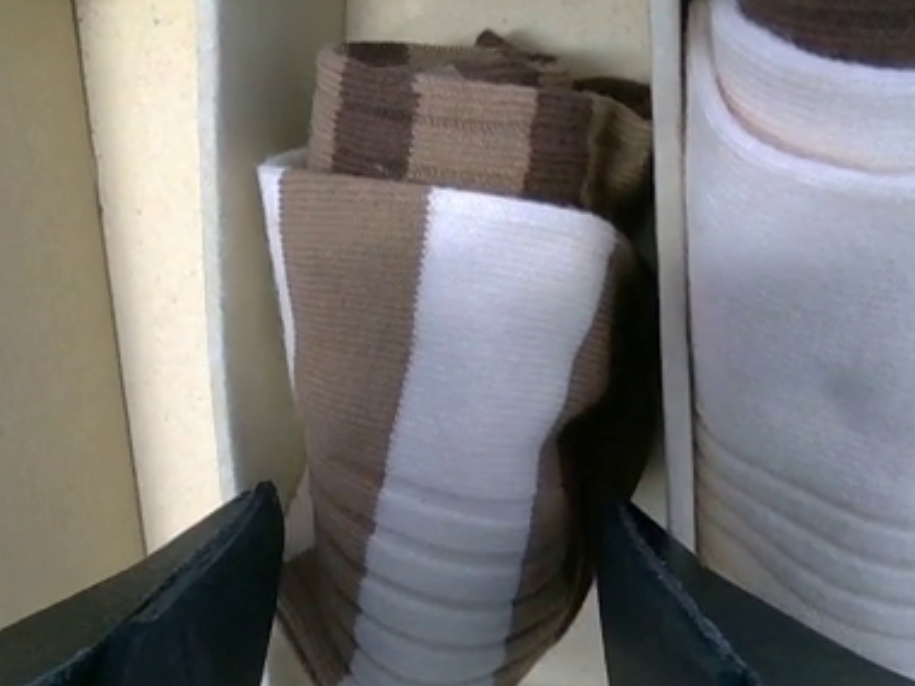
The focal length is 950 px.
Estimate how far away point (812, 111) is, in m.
0.09
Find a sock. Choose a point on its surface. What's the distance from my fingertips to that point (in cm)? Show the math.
Where the fingertips would meet: at (435, 515), depth: about 14.9 cm
Sock: at (458, 278), depth: about 11.6 cm
Ahead = object depth - fingertip depth = 11.6 - 14.9 = -3.3 cm
Right of the fingertips: about 0.4 cm
Down from the fingertips: about -3.3 cm
Straight-line distance = sqrt(ahead^2 + right^2 + down^2) = sqrt((-3.3)^2 + 0.4^2 + (-3.3)^2) = 4.7 cm
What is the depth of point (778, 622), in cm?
9.4
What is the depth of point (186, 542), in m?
0.12
